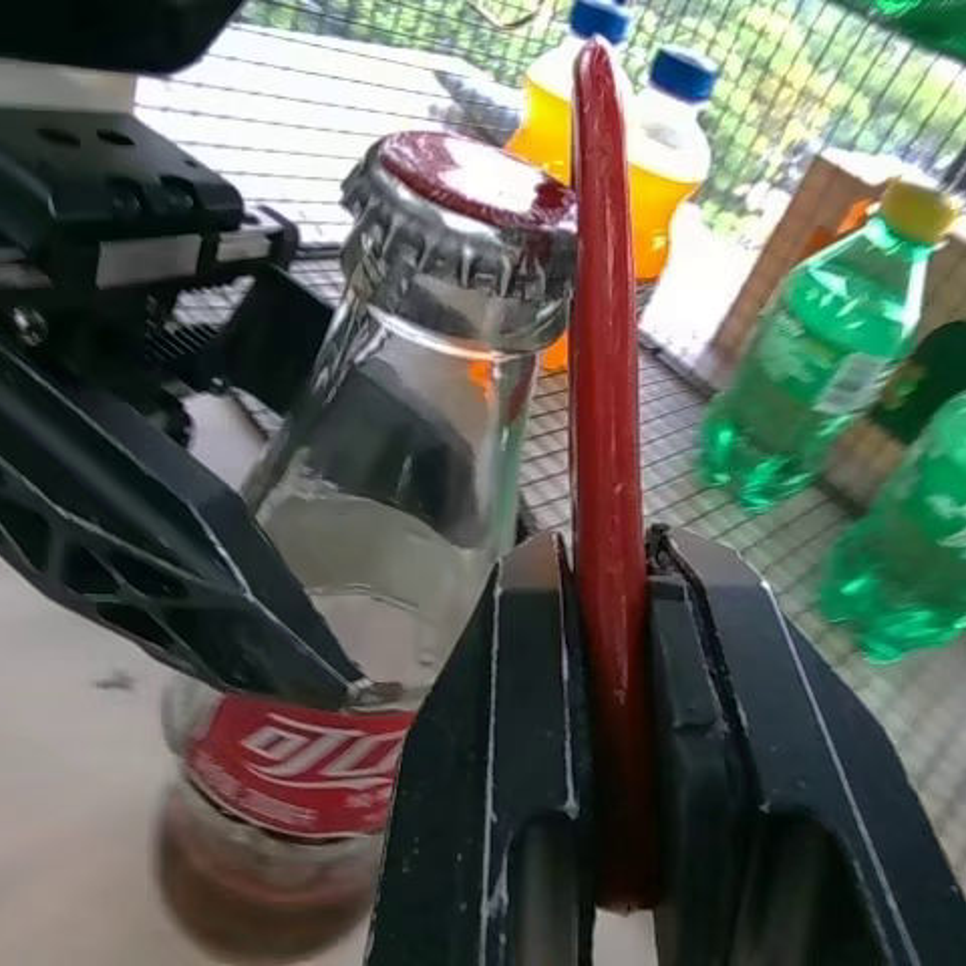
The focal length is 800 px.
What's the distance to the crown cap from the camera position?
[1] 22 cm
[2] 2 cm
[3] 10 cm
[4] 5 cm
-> 3
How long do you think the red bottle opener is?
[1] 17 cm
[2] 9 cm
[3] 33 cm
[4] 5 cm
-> 2
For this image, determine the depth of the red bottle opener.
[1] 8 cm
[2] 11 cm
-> 1
